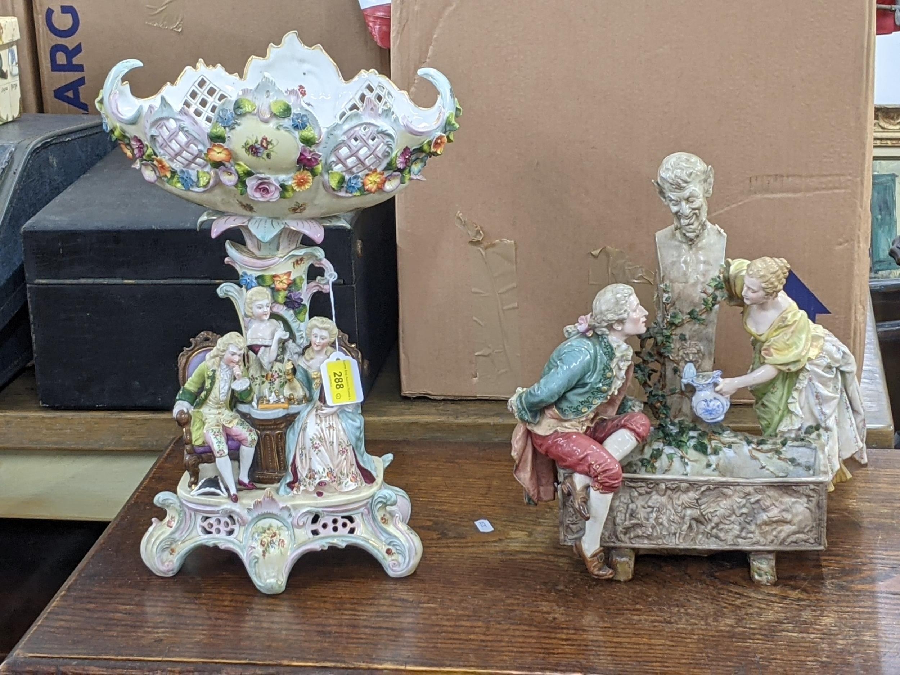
**What's the camera depth reading for the blue and white jug (feet)? Format: JSON**
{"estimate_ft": 5.2}

**What depth would a depth sensor at the camera report for the seated man figurine seen at [584, 416] (feet)? Format: JSON**
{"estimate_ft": 5.1}

**Seen from the camera, which is farther off, the pierced porcelain basket seen at [278, 154] or the point at [6, 116]? Format: JSON**
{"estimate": "point at [6, 116]"}

**From where this photo was taken, how far away is the bearded bust sculpture (feet)? Format: JSON**
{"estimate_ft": 5.2}

**How far apart are the point at [735, 525] and the pierced porcelain basket seen at [278, 154] in real space, point to point (feet)? Format: JSON**
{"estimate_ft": 1.7}

**Depth estimate for the point at [2, 547], please. [feet] Format: JSON**
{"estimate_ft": 6.6}

**Checking: how far is the point at [845, 528] from my camera right now (feet)? Format: JSON**
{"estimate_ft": 5.4}

**From this vantage point, how far off is the point at [735, 525] (feet)? Format: JSON**
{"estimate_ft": 5.1}

